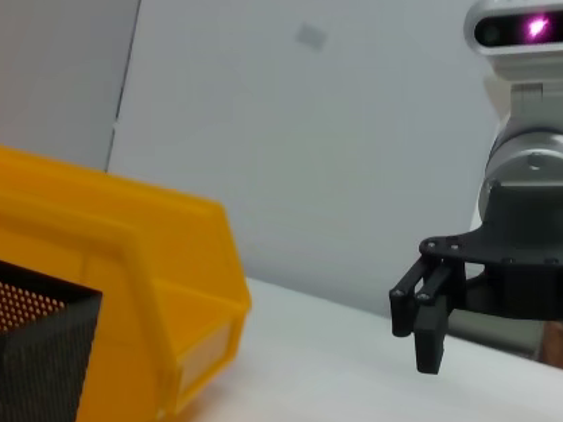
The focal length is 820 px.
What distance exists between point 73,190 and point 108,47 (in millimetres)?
350

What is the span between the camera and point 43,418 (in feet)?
1.01

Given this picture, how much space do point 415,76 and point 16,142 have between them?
0.40 metres

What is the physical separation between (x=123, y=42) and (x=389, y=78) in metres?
0.29

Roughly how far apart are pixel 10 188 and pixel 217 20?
1.289ft

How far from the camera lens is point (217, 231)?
532mm

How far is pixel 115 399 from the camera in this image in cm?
42.6

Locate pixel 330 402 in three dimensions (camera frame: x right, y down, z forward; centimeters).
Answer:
(3.4, 13.2, 57.9)

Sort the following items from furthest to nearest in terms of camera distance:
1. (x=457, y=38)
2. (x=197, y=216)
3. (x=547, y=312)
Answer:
(x=457, y=38) → (x=197, y=216) → (x=547, y=312)

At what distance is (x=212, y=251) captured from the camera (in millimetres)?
535

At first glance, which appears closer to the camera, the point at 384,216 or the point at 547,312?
the point at 547,312

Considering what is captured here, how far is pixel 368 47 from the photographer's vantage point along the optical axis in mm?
853

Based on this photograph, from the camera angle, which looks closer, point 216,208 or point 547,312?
point 547,312

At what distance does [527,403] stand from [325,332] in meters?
0.18

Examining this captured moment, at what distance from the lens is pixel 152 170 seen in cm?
92.0

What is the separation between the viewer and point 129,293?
41.2cm

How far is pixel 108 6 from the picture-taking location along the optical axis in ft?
2.75

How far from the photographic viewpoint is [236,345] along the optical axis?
1.728ft

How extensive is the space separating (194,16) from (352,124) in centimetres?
21.1

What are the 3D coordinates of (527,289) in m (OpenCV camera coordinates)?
(0.115, 0.036, 0.392)

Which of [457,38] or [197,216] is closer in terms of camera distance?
[197,216]

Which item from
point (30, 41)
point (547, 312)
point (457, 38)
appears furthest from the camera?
point (457, 38)

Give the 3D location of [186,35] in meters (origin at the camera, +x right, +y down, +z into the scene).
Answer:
(-0.105, -0.194, 0.894)
